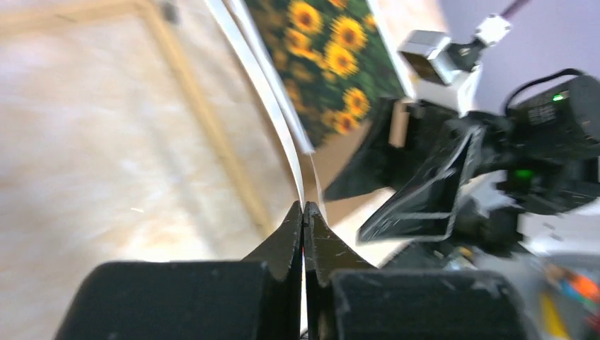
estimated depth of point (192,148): 388 millimetres
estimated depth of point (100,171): 333 millimetres
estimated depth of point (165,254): 359 millimetres
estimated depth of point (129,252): 340 millimetres
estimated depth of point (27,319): 291 millimetres
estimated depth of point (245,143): 425 millimetres
